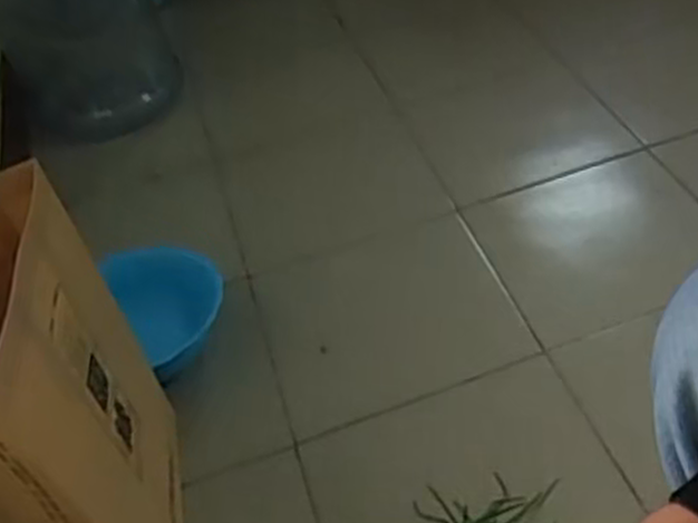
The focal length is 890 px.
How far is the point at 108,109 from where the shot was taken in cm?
161.5

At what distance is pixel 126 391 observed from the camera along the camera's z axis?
903mm

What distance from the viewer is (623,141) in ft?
4.216

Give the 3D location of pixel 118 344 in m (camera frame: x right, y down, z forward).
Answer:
(-0.221, 0.081, 0.922)

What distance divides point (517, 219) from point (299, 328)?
33.7 centimetres

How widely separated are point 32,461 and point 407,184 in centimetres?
71.4

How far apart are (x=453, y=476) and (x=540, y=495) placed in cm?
10.1

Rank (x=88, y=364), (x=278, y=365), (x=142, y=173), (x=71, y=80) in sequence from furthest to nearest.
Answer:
(x=71, y=80), (x=142, y=173), (x=278, y=365), (x=88, y=364)

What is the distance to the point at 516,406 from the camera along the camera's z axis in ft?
3.183

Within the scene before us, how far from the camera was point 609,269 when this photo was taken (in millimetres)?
1208

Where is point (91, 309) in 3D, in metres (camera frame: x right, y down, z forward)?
(-0.234, 0.045, 0.876)

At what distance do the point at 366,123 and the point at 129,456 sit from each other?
0.702 m

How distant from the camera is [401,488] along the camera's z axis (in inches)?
36.64

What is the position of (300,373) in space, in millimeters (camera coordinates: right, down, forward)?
(-56, 138, 1121)

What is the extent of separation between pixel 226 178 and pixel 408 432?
0.572m

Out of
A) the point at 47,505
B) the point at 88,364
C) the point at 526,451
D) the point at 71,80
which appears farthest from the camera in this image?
the point at 71,80

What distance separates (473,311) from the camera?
118.6 centimetres

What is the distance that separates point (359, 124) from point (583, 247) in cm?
38.3

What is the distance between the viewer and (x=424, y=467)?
36.51 inches

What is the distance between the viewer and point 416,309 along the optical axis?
1.184m

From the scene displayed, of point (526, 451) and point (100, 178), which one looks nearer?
point (526, 451)

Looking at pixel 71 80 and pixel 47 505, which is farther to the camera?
pixel 71 80

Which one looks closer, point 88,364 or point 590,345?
point 88,364
